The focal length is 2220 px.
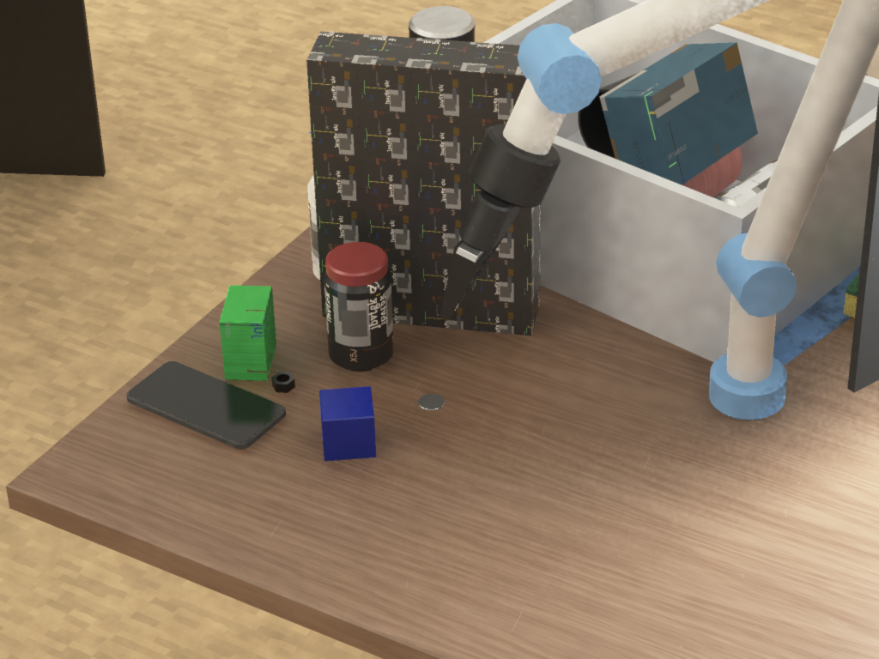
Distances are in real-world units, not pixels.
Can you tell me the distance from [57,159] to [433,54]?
2.19 m

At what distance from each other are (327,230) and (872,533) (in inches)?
23.40

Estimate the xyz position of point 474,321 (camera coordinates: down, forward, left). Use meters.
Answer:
(-0.008, 2.158, -0.034)

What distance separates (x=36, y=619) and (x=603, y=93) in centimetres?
131.1

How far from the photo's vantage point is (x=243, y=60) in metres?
4.47

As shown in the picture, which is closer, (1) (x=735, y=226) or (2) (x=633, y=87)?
(1) (x=735, y=226)

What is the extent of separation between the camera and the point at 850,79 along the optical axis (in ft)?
6.13

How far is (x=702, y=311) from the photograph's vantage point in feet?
6.87

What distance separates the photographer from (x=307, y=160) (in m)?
4.14

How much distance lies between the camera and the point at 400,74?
201.5 cm

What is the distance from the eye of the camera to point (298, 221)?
396.9cm

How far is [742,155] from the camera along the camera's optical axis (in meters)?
2.36

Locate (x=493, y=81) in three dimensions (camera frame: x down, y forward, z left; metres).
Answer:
(-0.224, 2.001, -0.048)

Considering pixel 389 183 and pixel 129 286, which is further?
pixel 129 286

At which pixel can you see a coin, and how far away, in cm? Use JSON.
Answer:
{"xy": [431, 402], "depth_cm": 206.9}

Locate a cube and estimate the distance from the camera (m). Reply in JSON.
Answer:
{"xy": [348, 423], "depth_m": 1.979}

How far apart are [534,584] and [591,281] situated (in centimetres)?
41.5

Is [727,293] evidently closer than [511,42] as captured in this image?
Yes

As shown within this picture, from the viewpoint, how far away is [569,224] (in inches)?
85.02
